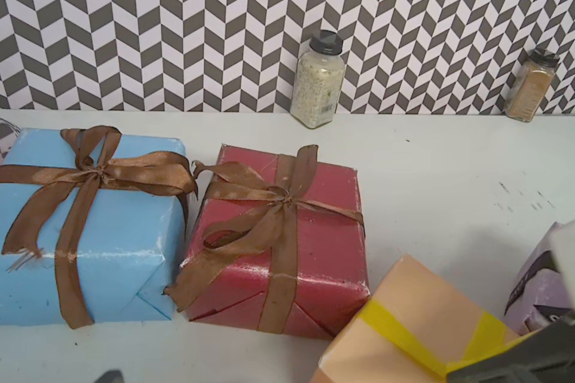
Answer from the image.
<question>The gripper needs to line up with the tied brown bow at (x=157, y=174); what side-to-side move does that take?
1) left 0.104m 2) right 0.104m</question>
<answer>1)</answer>
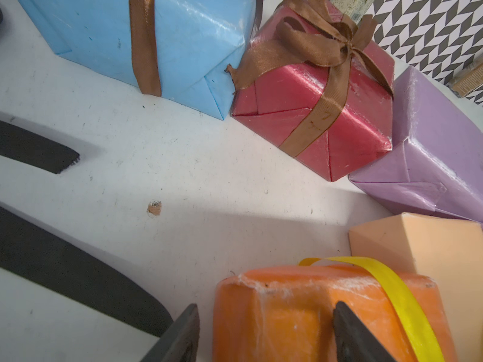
<question>The gripper needs to line up with the brown ribbon at (x=142, y=14); what side-to-side move does that take?
1) left 0.066m 2) right 0.066m</question>
<answer>1)</answer>
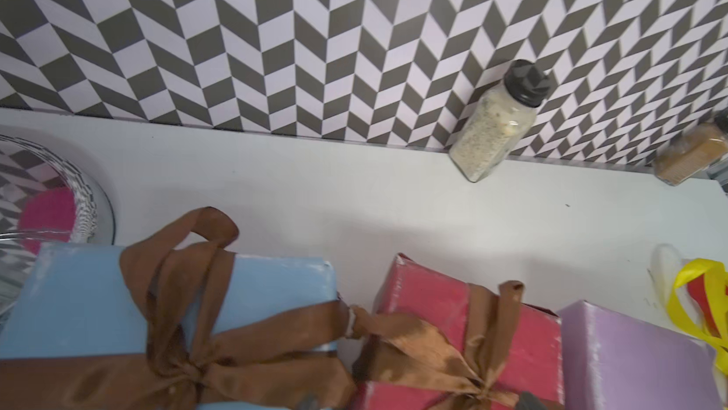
<question>The gripper needs to line up with the dark red box at (x=420, y=293); what side-to-side move does that take in m?</question>
<answer>Right 0.015m.</answer>
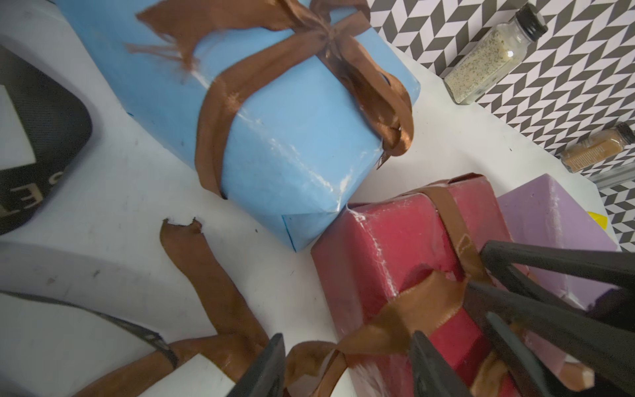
<question>The gripper needs to line up with the light blue box at (x=303, y=151); what side-to-side move does that take in m?</question>
<answer>Left 0.013m.</answer>
